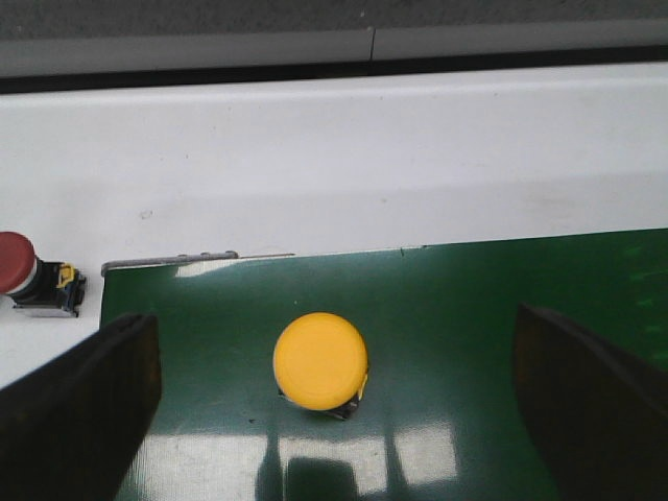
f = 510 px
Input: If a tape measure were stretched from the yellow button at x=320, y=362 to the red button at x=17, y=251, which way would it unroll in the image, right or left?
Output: left
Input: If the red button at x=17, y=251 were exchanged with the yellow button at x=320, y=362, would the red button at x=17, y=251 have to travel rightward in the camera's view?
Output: yes
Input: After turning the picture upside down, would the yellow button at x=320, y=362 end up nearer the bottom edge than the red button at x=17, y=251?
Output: no
